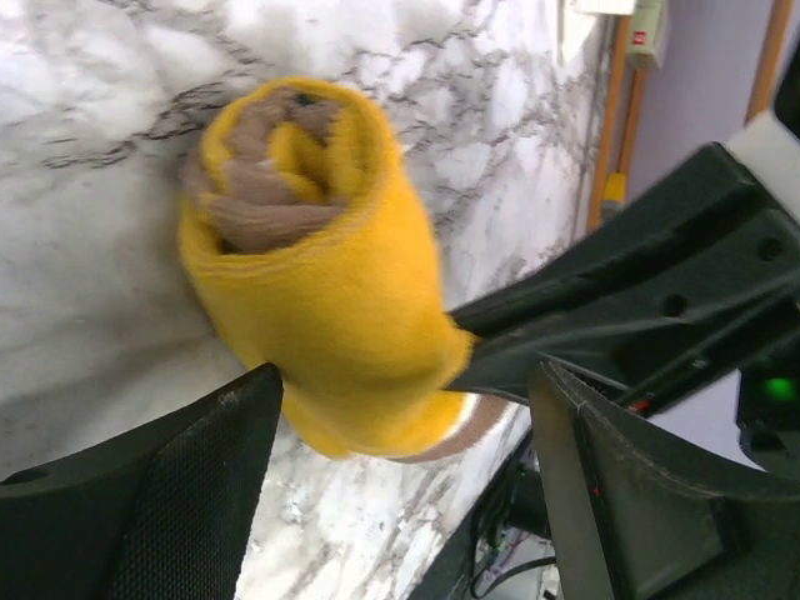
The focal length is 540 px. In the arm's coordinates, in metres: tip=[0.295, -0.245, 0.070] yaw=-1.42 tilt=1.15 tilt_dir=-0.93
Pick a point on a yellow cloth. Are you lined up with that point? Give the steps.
Yellow cloth: pixel (324, 306)
Where the gripper would land if it went straight down: (237, 329)
Offset right in the image: about -0.022 m (measured in the arm's xy plane; from this camera angle, the point appears right of the landing spot)
Offset up in the image: about 0.028 m
Image right, in the arm's axes = (cos(yaw), sin(yaw)) = (cos(-1.42), sin(-1.42)) = (0.150, -0.989)
Image up, in the arm's axes = (-sin(yaw), cos(yaw)) = (0.989, 0.150)
Move = offset right * image right + offset up * image up = -0.022 * (0.150, -0.989) + 0.028 * (0.989, 0.150) = (0.024, 0.026) m
Target = tip + move = (0.295, -0.245) + (0.024, 0.026) = (0.319, -0.219) m
Distance to move = sqrt(0.024^2 + 0.026^2) = 0.035 m
Lined up (within 0.02 m)? 0.035 >= 0.02, so no
